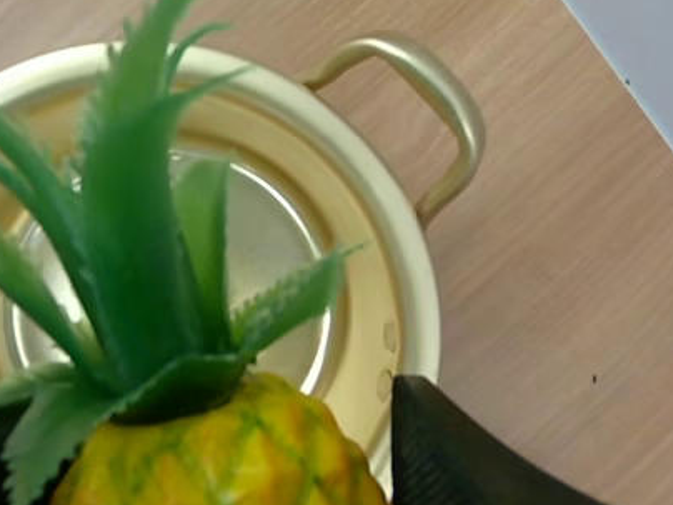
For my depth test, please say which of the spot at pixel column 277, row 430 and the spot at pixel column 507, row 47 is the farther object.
The spot at pixel column 507, row 47.
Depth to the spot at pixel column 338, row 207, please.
Around 18.8 cm.
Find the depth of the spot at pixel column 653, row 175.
Around 27.7 cm.
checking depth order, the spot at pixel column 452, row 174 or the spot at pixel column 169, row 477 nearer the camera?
The spot at pixel column 169, row 477.
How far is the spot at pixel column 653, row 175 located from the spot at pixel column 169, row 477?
Around 25.6 cm.
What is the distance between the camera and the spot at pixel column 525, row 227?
Around 26.9 cm.
